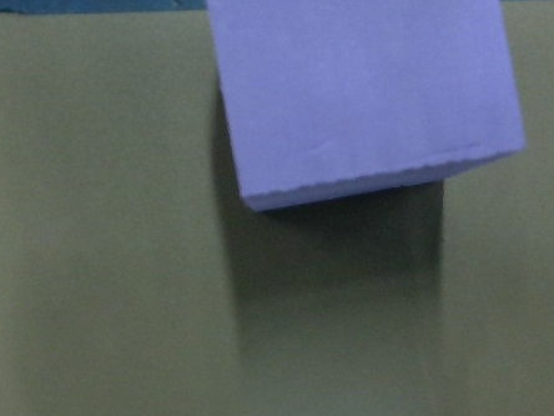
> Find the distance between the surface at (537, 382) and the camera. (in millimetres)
172 millimeters
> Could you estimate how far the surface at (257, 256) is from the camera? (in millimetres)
175 millimeters
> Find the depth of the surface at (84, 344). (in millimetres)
173 millimeters
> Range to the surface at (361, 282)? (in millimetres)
174 millimeters
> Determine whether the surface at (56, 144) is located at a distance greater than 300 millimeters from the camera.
no
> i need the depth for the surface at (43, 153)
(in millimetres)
177 millimeters
